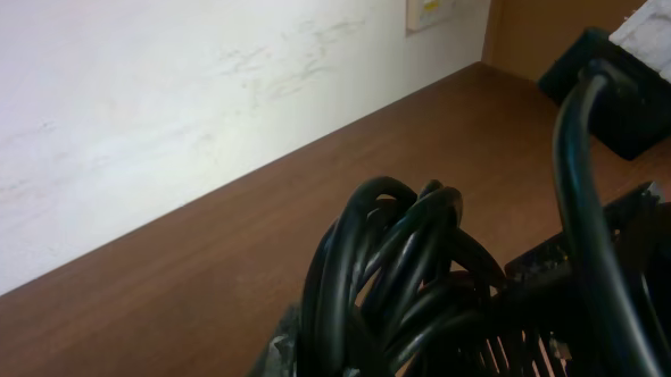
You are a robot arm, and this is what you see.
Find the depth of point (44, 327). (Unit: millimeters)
That's 461 millimeters.
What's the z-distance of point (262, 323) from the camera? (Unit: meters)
About 0.435 meters from the camera.
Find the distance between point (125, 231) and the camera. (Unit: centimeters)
Looks like 56.8 centimeters.
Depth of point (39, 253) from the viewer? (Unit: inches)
About 20.0 inches.
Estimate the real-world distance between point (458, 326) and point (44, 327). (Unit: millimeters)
approx 551 millimeters
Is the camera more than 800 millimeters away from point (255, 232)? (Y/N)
N
